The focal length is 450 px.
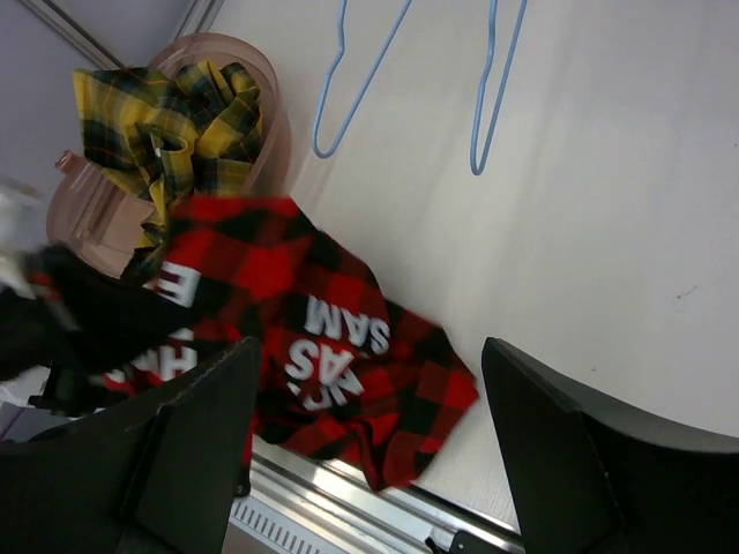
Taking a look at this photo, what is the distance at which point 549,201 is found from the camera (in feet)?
1.866

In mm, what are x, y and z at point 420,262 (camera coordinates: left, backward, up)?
(-62, -599, 26)

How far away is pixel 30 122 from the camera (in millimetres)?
710

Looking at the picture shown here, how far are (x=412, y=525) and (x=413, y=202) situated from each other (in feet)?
1.327

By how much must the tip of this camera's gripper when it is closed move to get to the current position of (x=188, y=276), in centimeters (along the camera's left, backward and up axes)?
(15.1, -22.1, 2.4)

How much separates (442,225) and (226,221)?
0.309 metres

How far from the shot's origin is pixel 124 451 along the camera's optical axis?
69 mm

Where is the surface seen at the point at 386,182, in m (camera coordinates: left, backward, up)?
(-0.017, -0.654, 0.143)

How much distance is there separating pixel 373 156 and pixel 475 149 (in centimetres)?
15.2

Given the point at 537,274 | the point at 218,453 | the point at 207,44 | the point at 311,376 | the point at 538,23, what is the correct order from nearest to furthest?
the point at 218,453 → the point at 311,376 → the point at 537,274 → the point at 538,23 → the point at 207,44

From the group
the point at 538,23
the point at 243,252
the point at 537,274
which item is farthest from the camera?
the point at 538,23

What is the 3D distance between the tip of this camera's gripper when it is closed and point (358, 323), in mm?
316

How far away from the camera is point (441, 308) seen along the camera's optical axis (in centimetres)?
57.1

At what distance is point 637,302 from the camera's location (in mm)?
501

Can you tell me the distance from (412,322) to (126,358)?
298mm

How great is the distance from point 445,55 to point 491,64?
0.082 meters

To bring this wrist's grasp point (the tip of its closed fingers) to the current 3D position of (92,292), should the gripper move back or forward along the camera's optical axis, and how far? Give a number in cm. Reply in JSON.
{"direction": "forward", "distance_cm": 18.1}

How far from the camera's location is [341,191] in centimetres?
67.5

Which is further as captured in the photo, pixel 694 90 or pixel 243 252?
pixel 694 90

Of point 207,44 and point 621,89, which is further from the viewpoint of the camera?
point 207,44

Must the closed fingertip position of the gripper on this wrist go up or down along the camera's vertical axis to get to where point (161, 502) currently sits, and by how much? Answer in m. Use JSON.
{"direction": "down", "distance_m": 0.020}

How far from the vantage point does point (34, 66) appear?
0.691 m

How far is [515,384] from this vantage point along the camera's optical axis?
115mm

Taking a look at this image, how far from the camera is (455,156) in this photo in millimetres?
631

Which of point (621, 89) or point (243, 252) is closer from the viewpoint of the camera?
point (243, 252)

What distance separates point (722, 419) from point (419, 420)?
301mm

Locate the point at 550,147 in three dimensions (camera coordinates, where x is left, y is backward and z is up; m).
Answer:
(-0.231, -0.590, 0.177)
